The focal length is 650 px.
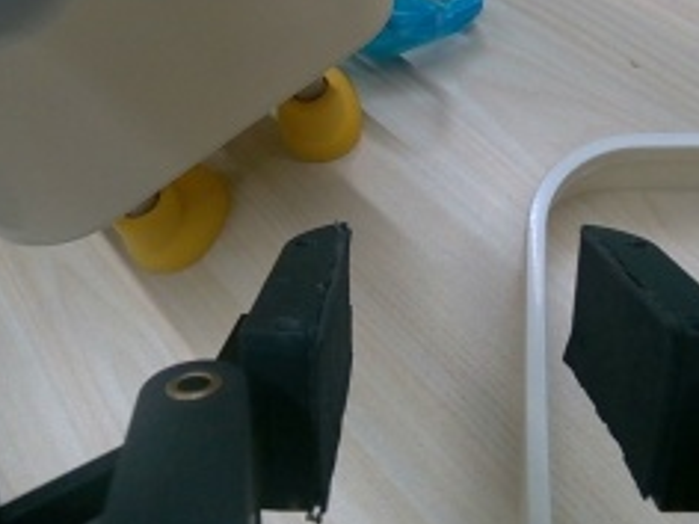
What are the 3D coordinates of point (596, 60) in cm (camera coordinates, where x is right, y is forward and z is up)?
(10.9, 27.0, 8.9)

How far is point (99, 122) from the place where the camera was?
151mm

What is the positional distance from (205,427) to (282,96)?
136 millimetres

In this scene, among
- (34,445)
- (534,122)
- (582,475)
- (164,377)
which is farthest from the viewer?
(534,122)

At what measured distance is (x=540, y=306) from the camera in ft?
0.67

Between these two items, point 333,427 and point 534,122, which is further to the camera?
point 534,122

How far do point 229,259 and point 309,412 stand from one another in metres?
0.18

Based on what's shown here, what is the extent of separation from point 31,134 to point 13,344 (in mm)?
131

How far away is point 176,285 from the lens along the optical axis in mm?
249

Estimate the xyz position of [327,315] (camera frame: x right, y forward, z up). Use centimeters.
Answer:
(-0.3, 8.1, -0.7)

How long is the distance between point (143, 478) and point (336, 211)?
0.20 meters

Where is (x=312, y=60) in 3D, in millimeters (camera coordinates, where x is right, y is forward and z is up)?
(-10, 183, 58)

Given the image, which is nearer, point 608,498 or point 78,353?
point 608,498

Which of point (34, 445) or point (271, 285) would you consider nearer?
point (271, 285)

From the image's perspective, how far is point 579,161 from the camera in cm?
21.1

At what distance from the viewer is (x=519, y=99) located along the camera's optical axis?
26.7cm

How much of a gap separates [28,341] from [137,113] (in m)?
0.13

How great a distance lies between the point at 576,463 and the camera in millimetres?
194

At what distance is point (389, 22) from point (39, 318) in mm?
181

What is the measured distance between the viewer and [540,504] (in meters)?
0.18

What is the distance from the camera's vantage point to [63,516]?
67 millimetres

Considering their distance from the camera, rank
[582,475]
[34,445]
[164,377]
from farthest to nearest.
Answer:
[34,445] → [582,475] → [164,377]

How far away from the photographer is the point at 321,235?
108mm
